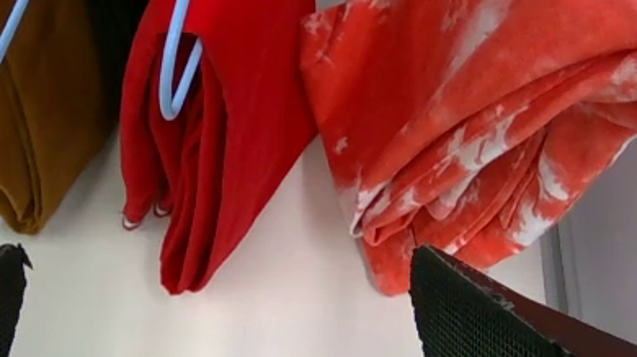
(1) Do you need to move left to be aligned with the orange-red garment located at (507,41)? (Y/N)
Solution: N
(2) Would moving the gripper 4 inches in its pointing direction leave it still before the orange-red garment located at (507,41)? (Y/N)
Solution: Y
